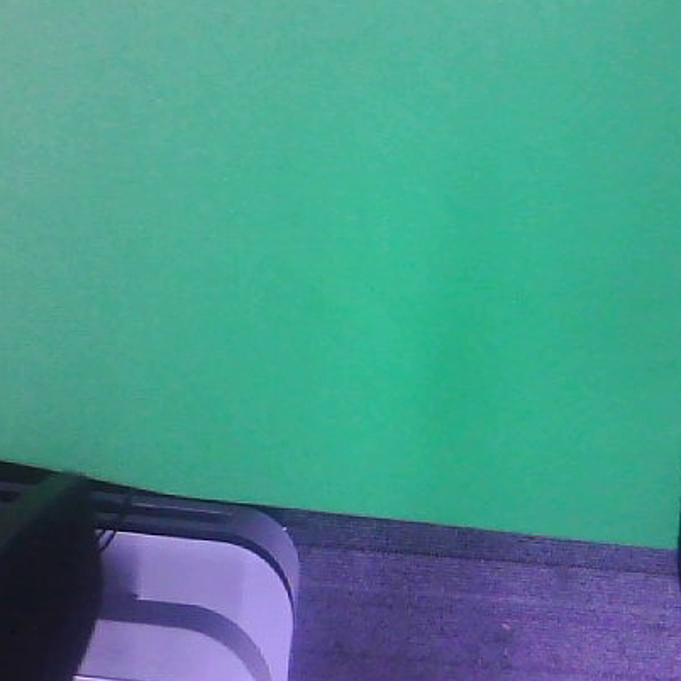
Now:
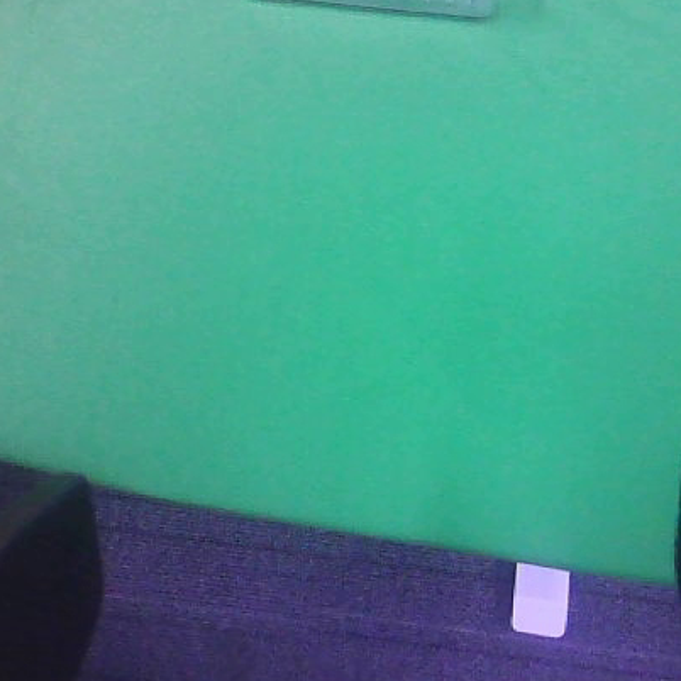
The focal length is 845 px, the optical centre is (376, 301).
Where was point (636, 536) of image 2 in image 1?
[616, 510]
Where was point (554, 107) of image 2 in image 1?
[558, 49]
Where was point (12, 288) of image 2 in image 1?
[3, 292]
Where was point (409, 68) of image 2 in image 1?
[396, 4]
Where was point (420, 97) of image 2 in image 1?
[410, 43]
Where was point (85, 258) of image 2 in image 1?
[70, 255]
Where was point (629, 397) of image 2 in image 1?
[619, 379]
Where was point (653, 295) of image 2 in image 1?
[650, 272]
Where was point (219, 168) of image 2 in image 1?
[196, 143]
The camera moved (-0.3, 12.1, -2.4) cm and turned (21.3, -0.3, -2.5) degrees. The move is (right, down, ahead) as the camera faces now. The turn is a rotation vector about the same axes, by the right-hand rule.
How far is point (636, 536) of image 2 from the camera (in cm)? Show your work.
In image 1: (616, 510)
Lens distortion: small
With the camera's turn undone = (616, 510) rotated by (-21.3, 0.3, 2.5) degrees = (648, 911)
Parallax in y = 911 - 536 = 375 px
Pixels from centre = 911 - 301 = 610 px
Depth = (focal length · move down - pixels from centre · move ahead) / parallax = (845 · 12.1 - 610 · (-2.4)) / 375 = (10224.5 - (-1464)) / 375 = 11688.5 / 375 = 31.2 cm
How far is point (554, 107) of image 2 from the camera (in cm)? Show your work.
In image 1: (558, 49)
Lens distortion: small
With the camera's turn undone = (558, 49) rotated by (-21.3, 0.3, 2.5) degrees = (560, 378)
Parallax in y = 378 - 107 = 271 px
Pixels from centre = 378 - 301 = 77 px
Depth = (focal length · move down - pixels from centre · move ahead) / parallax = (845 · 12.1 - 77 · (-2.4)) / 271 = (10224.5 - (-184.8)) / 271 = 10409.3 / 271 = 38.4 cm
